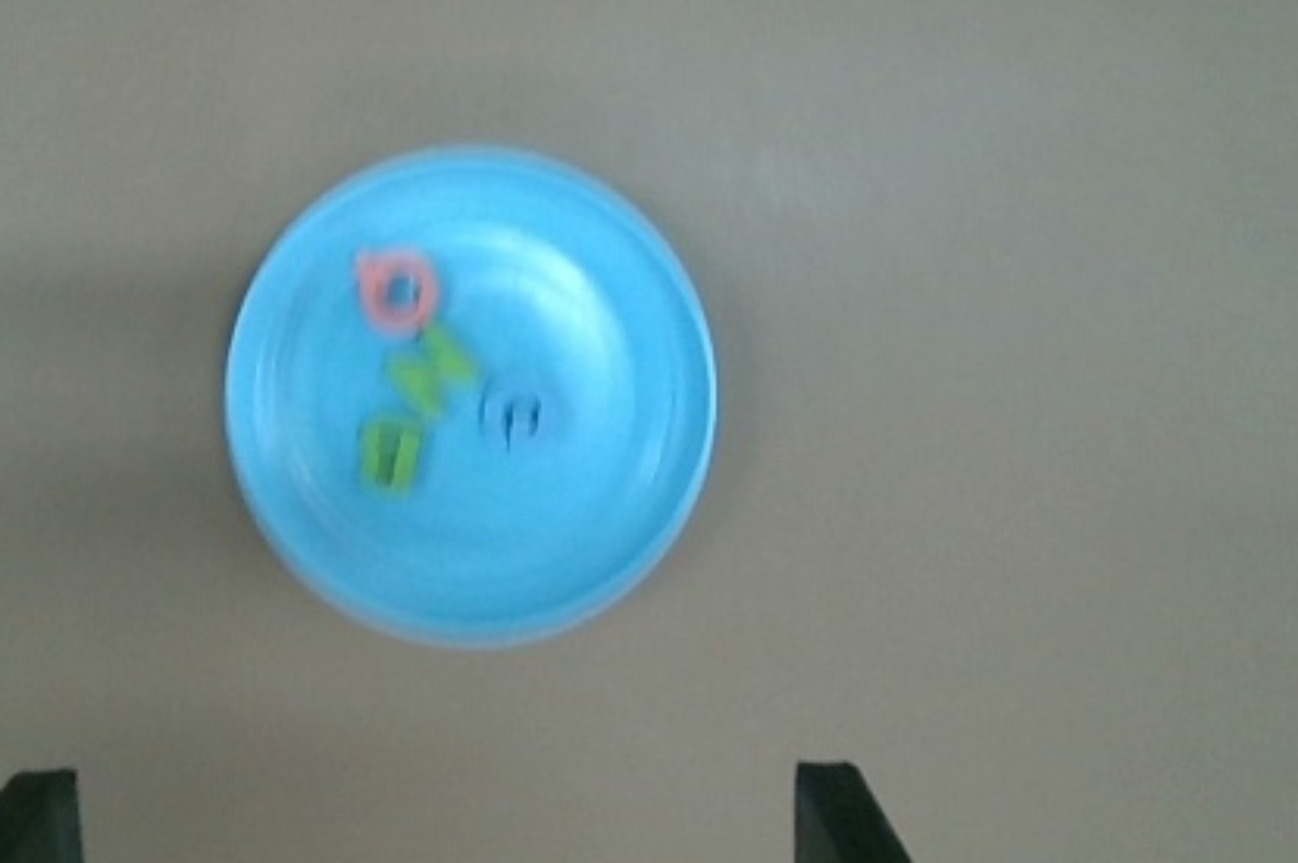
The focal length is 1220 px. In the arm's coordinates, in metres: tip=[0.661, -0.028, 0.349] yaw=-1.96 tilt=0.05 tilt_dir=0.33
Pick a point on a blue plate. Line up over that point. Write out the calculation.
Blue plate: pixel (470, 379)
Going straight down, the gripper lands at: (511, 424)
Error right in the image: about -0.017 m
Error up in the image: about 0.019 m
Image right, in the arm's axes = (cos(yaw), sin(yaw)) = (cos(-1.96), sin(-1.96)) = (-0.379, -0.925)
Image up, in the arm's axes = (-sin(yaw), cos(yaw)) = (0.925, -0.379)
Move = error right * image right + error up * image up = -0.017 * (-0.379, -0.925) + 0.019 * (0.925, -0.379) = (0.024, 0.009) m
New position = tip + move = (0.661, -0.028) + (0.024, 0.009) = (0.685, -0.019) m
Length of the move = sqrt(0.024^2 + 0.009^2) = 0.026 m
Lined up already (within 0.02 m)? 0.026 >= 0.02, so no
